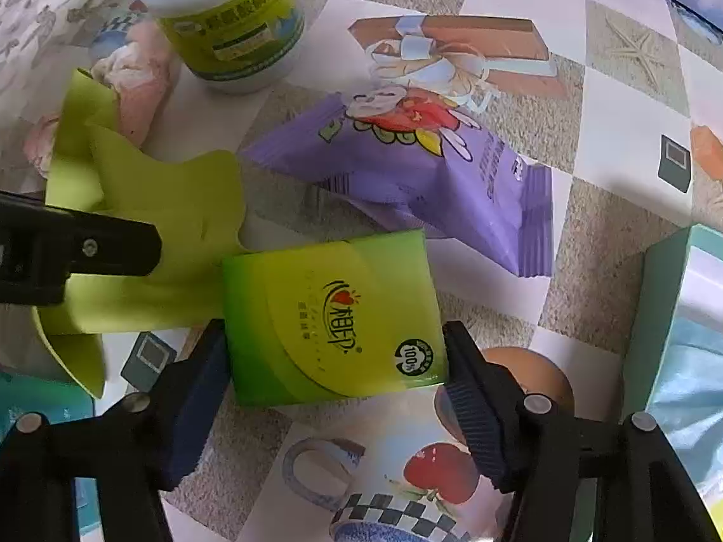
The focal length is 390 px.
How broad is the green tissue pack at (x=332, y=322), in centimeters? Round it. around 6 centimeters
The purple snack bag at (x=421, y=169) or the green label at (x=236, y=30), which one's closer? the purple snack bag
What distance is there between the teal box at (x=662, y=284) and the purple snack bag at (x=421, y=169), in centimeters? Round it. around 9 centimeters
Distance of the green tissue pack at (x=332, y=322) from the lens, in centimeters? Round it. around 11 centimeters
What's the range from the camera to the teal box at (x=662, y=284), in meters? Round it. around 0.09 meters
